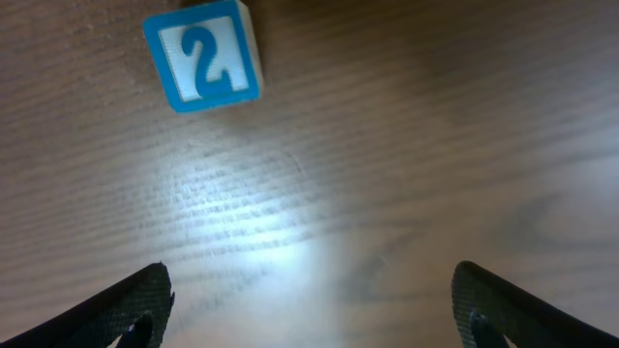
How far off is the surface at 553,105 from the surface at 122,195? 20.4 cm.
Is the surface at 553,105 in front of the surface at 520,212, as seen from the camera? Answer yes or no. Yes.
How far back from the lens is the surface at 122,195? 14.5 cm.
Would the surface at 382,133 be more than 9 cm from the camera in this shot? Answer yes or no. Yes.
If I drew a straight line from the surface at 248,321 to the surface at 173,222, how long would it be? 7.6 cm.
How far from the camera would you say the surface at 544,272 is? 18.5 cm.
